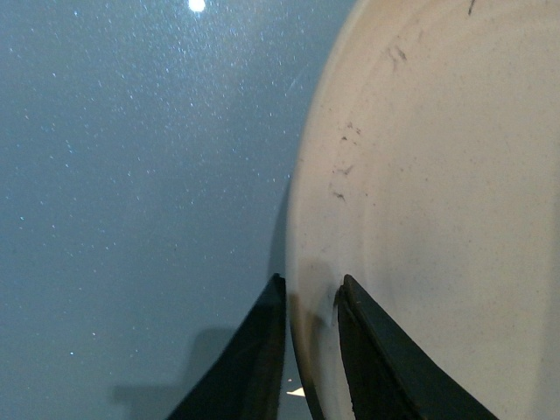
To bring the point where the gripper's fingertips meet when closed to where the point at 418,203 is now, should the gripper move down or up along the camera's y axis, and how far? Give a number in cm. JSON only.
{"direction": "up", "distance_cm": 2.5}

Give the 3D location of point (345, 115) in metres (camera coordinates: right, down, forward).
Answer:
(0.019, -0.029, 0.102)

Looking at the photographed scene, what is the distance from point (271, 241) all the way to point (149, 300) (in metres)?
0.047

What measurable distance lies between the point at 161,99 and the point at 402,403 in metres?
0.113

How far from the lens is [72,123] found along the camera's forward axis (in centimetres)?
11.7

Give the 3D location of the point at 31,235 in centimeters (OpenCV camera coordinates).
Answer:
(-8.3, 0.7, 11.5)

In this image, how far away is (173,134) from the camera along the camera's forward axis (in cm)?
12.1

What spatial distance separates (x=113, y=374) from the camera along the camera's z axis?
11.8 cm

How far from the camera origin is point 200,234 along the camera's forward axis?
122mm

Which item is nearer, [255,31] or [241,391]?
[241,391]

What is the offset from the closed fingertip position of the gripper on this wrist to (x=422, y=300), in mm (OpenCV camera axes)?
(37, 6, 11)

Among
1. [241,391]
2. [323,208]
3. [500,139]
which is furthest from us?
[500,139]

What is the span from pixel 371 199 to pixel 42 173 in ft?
0.356

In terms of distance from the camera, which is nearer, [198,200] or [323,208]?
[323,208]

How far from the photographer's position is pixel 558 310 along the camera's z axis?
12.7 centimetres

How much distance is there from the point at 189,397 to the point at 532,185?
0.130m

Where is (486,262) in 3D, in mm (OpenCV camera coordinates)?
(71, 16, 118)

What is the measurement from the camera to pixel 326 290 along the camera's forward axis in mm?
99

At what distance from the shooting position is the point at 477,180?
11.7cm

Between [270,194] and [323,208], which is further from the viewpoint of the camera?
[270,194]

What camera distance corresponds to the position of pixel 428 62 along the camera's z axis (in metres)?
0.113

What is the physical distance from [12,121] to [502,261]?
172 mm

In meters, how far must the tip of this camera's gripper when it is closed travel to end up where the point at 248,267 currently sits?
0.028

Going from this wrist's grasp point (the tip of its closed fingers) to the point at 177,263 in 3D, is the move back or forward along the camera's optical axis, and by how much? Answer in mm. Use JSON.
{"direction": "forward", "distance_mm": 20}

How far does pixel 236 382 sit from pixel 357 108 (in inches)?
3.18

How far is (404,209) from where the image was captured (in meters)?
0.111

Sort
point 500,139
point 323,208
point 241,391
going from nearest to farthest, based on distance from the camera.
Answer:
point 241,391 < point 323,208 < point 500,139
